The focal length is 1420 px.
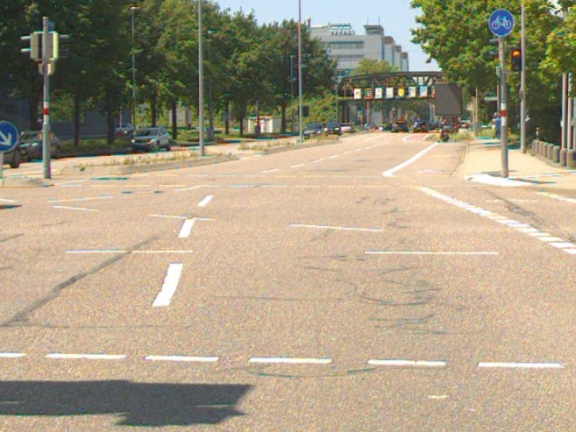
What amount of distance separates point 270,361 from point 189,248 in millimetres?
7151

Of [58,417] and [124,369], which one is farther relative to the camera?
[124,369]

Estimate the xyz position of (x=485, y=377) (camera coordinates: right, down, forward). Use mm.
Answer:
(1114, 874, 8023)

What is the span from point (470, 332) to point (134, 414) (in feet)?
9.84

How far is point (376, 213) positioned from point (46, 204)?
6311 mm

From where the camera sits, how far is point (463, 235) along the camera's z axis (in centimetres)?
1687

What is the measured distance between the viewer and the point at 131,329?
392 inches

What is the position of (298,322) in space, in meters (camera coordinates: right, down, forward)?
(0.08, 0.72, 10.26)

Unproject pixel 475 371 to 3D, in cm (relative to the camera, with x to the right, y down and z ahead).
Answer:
(108, 86, 816)

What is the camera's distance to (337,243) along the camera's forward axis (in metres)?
16.0

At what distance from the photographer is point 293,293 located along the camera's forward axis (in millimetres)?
11838

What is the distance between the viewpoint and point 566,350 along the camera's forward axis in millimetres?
8808

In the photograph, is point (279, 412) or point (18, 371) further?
point (18, 371)

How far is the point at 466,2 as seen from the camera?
6261 cm

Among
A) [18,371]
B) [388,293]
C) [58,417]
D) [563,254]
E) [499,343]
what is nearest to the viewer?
[58,417]

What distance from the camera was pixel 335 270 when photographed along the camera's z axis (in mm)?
13383

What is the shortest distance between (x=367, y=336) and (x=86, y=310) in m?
2.49

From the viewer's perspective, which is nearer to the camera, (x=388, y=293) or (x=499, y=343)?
(x=499, y=343)

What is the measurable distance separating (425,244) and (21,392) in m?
8.49

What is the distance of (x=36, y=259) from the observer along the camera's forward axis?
14.8 meters

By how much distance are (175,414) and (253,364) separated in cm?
137

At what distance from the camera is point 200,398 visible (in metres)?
7.59

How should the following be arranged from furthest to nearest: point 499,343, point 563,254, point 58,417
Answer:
point 563,254, point 499,343, point 58,417
